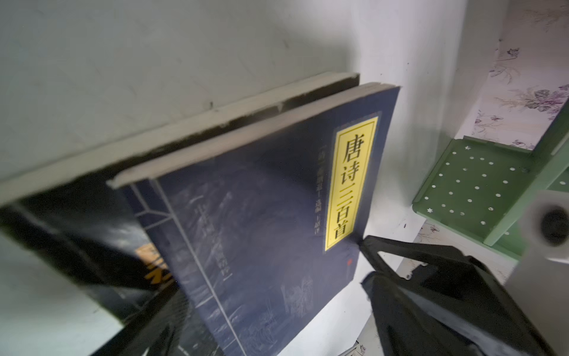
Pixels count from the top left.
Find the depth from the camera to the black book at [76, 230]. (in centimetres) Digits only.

6.5

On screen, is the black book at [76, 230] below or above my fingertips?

above

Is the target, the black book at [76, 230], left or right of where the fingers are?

left

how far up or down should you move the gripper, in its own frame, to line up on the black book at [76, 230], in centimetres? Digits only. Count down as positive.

-4.4

